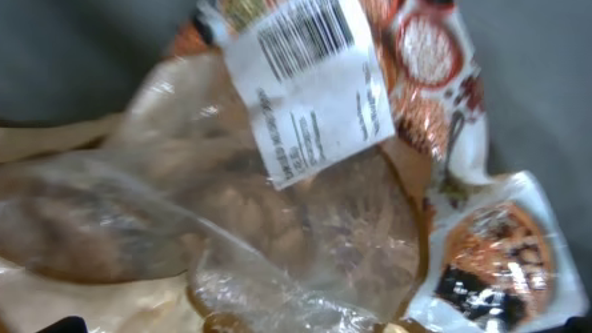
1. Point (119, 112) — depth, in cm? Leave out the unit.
15.0
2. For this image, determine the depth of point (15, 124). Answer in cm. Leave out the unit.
15.5
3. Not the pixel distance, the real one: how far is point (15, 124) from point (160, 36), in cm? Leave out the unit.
6.3
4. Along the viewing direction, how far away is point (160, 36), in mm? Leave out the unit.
141
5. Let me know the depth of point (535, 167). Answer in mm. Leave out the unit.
145
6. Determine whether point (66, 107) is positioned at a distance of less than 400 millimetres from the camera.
yes
